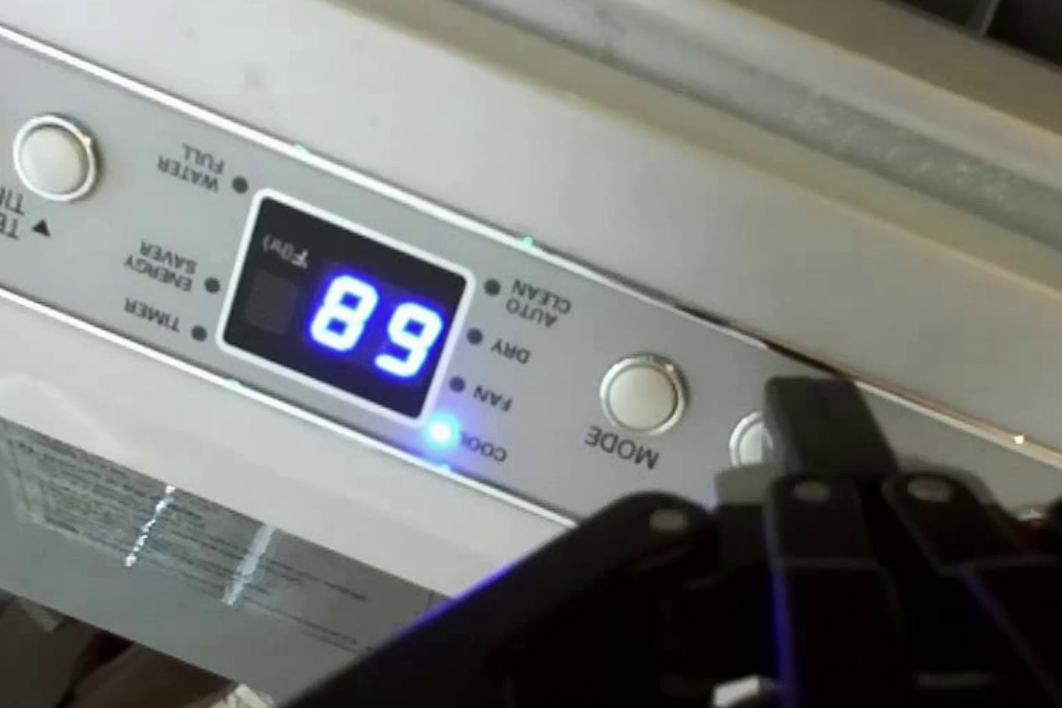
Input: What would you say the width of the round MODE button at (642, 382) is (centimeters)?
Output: Close to 1.5 cm.
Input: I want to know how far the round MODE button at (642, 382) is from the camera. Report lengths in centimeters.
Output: The round MODE button at (642, 382) sits about 18.7 cm away.
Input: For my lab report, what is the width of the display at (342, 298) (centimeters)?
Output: 4.1 cm
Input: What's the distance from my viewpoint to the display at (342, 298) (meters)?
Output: 0.189 m from the camera.
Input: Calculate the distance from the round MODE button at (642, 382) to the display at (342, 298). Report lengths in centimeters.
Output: Somewhere around 5.7 cm.
